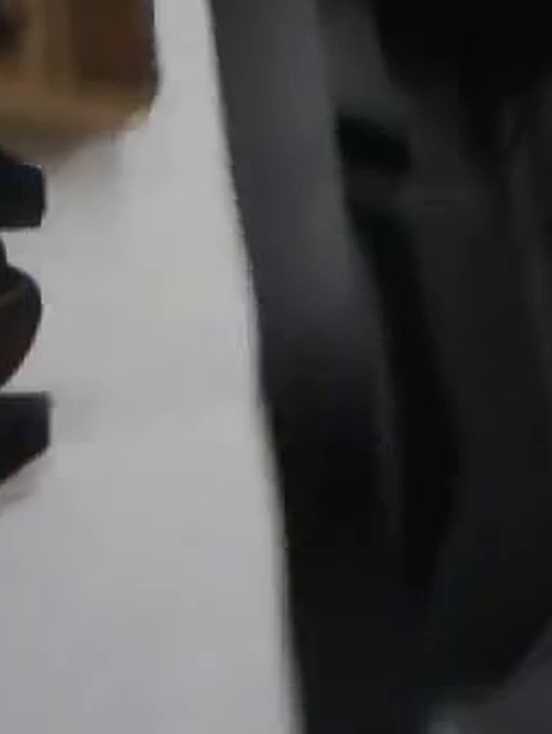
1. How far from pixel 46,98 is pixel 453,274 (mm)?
around 702 mm
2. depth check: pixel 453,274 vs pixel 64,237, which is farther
pixel 453,274
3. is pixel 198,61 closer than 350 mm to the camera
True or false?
false
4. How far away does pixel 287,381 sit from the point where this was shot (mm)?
around 451 mm
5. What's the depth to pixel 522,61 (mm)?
around 1859 mm
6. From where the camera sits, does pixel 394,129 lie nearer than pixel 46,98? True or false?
false
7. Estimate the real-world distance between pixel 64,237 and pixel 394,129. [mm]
around 1294 mm
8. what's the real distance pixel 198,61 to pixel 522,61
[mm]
around 1545 mm
